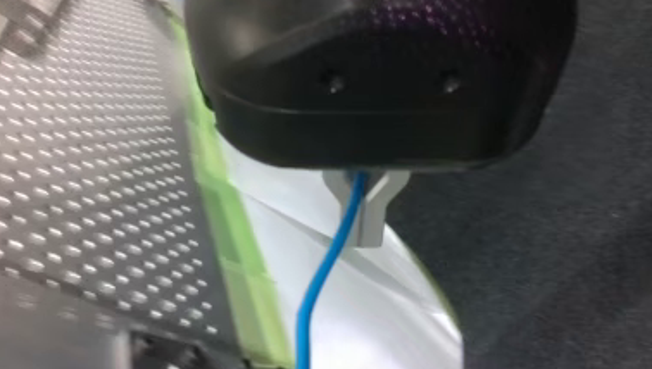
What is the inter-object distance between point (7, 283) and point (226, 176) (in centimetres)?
28.2

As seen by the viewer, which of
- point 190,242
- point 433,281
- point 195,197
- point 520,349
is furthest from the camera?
point 433,281

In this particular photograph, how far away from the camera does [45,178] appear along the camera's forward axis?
325 millimetres

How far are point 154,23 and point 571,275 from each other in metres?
0.615

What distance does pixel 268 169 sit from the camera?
0.625m

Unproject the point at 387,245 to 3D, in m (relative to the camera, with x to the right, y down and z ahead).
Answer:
(0.089, 0.089, 0.761)

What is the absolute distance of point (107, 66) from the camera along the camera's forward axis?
511 millimetres

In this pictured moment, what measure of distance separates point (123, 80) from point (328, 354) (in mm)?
325

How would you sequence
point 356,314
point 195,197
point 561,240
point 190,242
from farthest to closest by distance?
1. point 561,240
2. point 356,314
3. point 195,197
4. point 190,242

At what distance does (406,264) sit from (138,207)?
0.470 meters

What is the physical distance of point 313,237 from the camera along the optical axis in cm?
57.1

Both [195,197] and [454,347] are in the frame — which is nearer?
[195,197]

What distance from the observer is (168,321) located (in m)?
0.308

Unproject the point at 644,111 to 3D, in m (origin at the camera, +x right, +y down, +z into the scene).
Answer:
(0.380, -0.087, 0.636)

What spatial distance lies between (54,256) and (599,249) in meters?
0.529

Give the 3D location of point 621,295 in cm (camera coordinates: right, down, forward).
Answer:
(29.4, 11.1, 52.2)

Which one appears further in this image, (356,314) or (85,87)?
(356,314)

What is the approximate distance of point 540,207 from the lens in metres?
0.701

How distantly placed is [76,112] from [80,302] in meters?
0.190

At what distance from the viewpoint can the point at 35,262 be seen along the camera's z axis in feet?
0.888

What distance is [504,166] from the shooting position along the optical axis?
30.59 inches

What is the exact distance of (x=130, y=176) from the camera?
0.394 meters

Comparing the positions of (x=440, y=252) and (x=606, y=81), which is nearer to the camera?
(x=606, y=81)
